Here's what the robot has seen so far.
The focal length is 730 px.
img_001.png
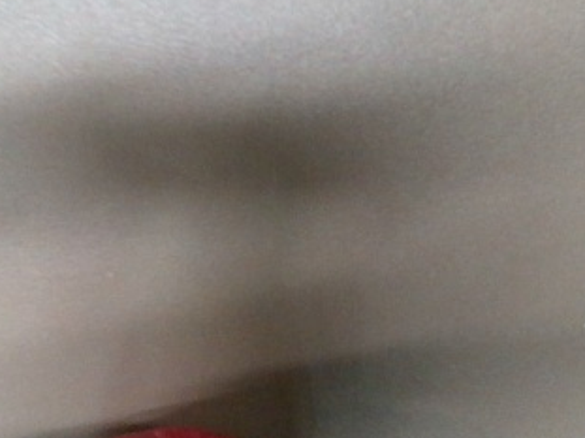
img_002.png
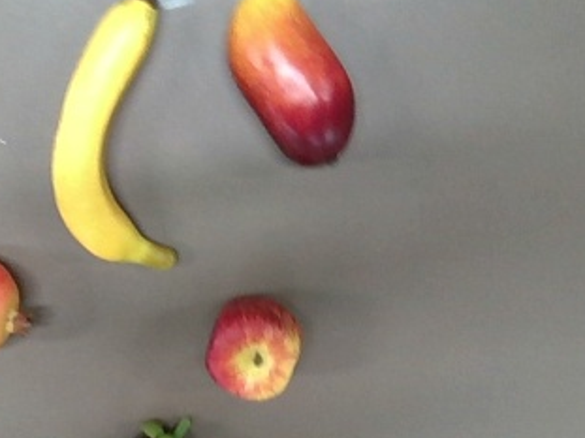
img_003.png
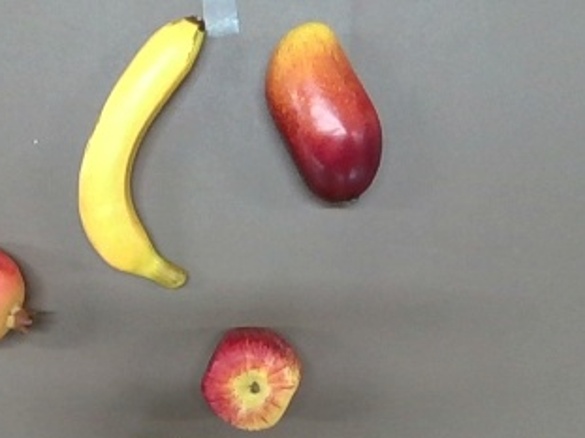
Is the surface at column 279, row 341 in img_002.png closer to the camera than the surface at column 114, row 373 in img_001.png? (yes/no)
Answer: No.
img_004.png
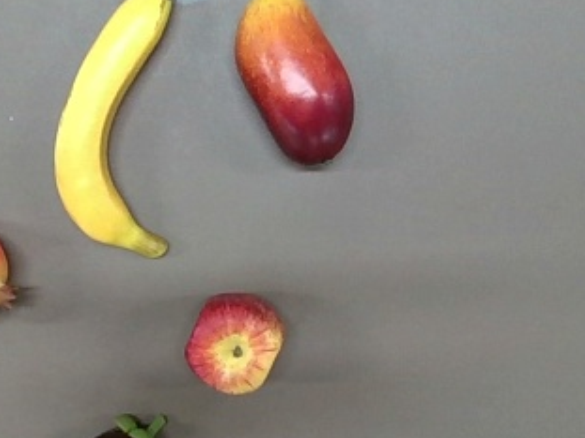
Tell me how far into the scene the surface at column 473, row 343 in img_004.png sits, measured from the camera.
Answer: 565 mm.
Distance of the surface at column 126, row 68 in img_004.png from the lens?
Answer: 493 mm.
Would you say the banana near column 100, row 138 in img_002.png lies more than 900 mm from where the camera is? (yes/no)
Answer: No.
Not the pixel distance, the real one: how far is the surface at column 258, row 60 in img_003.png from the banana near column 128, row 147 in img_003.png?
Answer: 112 mm.
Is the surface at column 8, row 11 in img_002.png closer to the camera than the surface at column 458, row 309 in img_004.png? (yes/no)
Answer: Yes.
